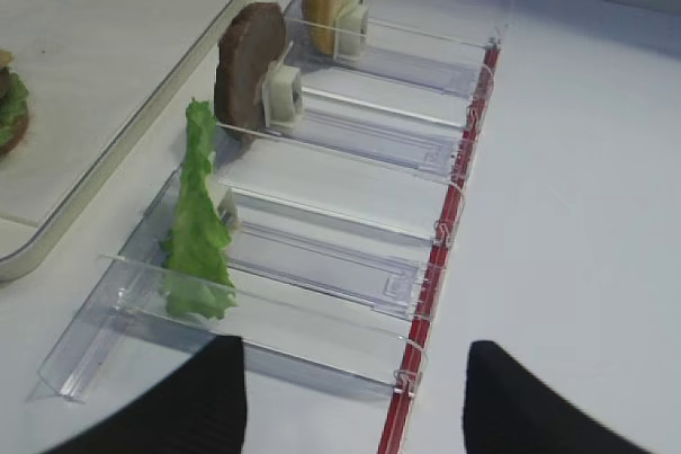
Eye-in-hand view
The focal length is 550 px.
Based on the hand-eye camera, up or down to aim at the brown patty near <253, 39>? Reply in plain English.
Answer:
To aim directly at the brown patty near <253, 39>, the end effector must shift, in its own camera frame, up.
in gripper frame, up/down to the red strip? A rough figure will do. Reply in plain English.
Answer:
The TCP, moving up or down in the tool frame to center on the red strip, needs to go 12 centimetres down.
Align with the lettuce leaf near <198, 239>: left or right? Reply in plain English.
Answer:
To reach the lettuce leaf near <198, 239>, the hand has to go left.
How far laterally do the gripper fingers have to travel to be aligned with the brown patty near <253, 39>? A rough figure will do. Reply in plain English.
Answer:
Seen from the wrist camera, the brown patty near <253, 39> is offset from the fingertips by 7 centimetres to the left.
For alignment with the red strip, what lateral step should the arm take? A rough figure will do. Reply in plain English.
Answer:
The side offset from the fingertips to the red strip works out to 2 centimetres to the right.
